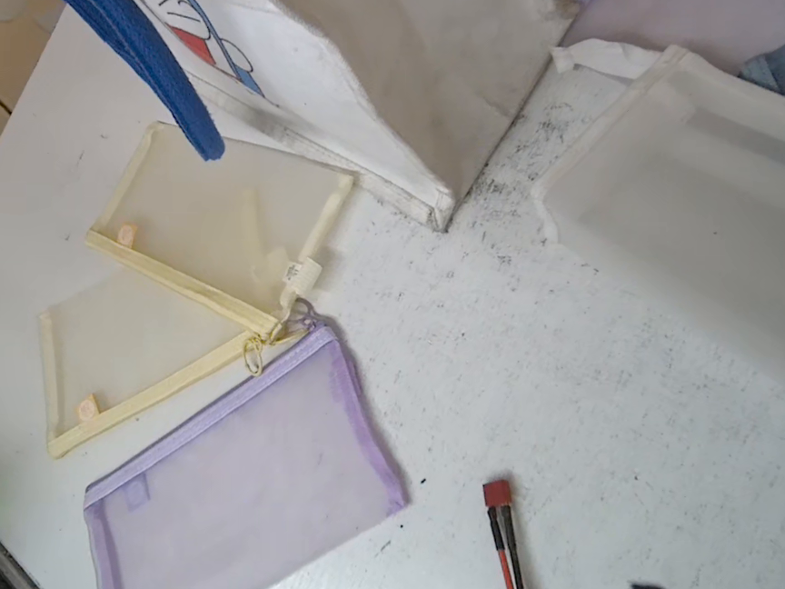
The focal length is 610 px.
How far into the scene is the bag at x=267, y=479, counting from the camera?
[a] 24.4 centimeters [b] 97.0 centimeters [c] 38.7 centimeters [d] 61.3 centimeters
[c]
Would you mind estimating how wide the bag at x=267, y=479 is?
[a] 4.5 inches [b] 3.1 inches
[a]
